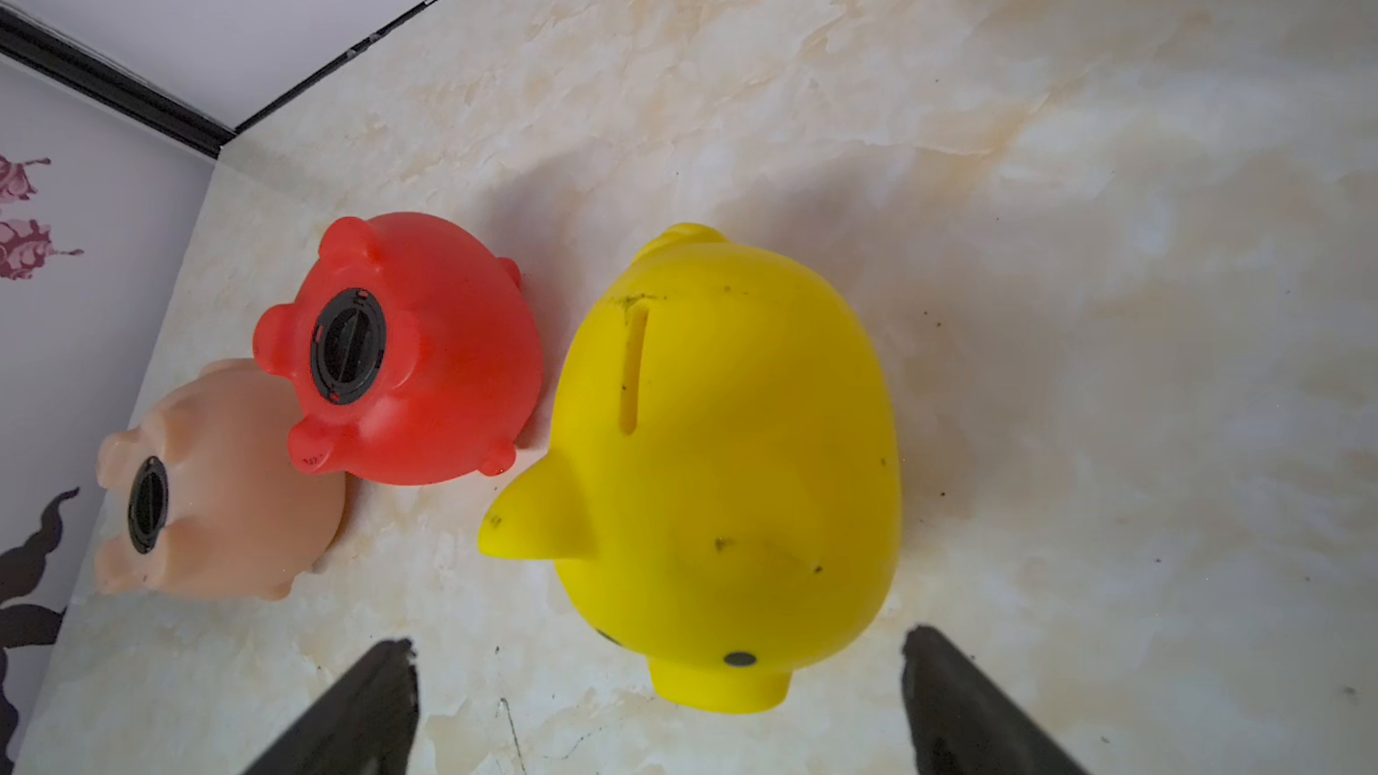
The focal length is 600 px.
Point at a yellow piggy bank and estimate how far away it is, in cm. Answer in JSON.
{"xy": [705, 503], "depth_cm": 13.0}
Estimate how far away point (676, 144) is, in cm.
30.6
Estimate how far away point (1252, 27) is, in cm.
18.5
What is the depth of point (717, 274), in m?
0.155
